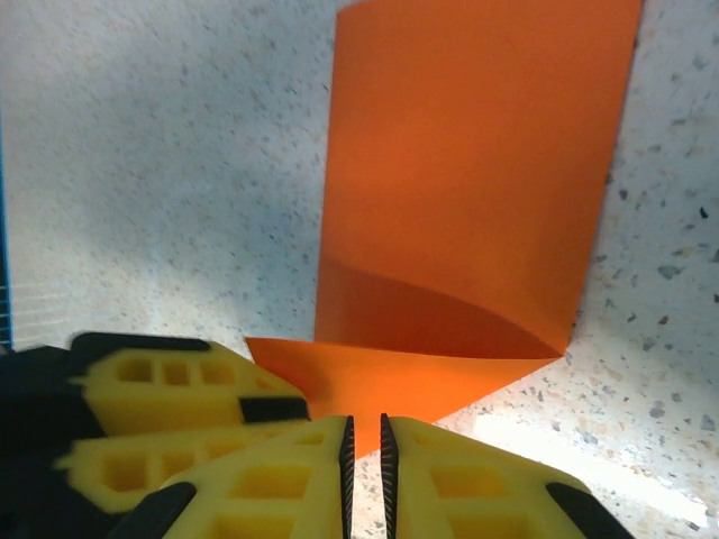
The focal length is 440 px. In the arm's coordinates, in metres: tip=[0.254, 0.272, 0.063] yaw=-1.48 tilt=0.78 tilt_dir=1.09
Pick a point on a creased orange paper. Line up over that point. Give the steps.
Creased orange paper: pixel (475, 112)
Where the gripper would land: (476, 378)
Error right in the picture ~ -0.002 m
Error up in the picture ~ 0.079 m
Picture right, in the arm's axes = (cos(yaw), sin(yaw)) = (cos(-1.48), sin(-1.48)) = (0.091, -0.996)
Picture up, in the arm's axes = (-sin(yaw), cos(yaw)) = (0.996, 0.091)
Move = error right * picture right + error up * picture up = -0.002 * (0.091, -0.996) + 0.079 * (0.996, 0.091) = (0.079, 0.009) m
Goal = tip + move = (0.254, 0.272) + (0.079, 0.009) = (0.333, 0.281) m
Distance to move = sqrt(0.079**2 + 0.009**2) = 0.080 m
Lined up already (within 0.02 m)? 0.080 >= 0.02, so no
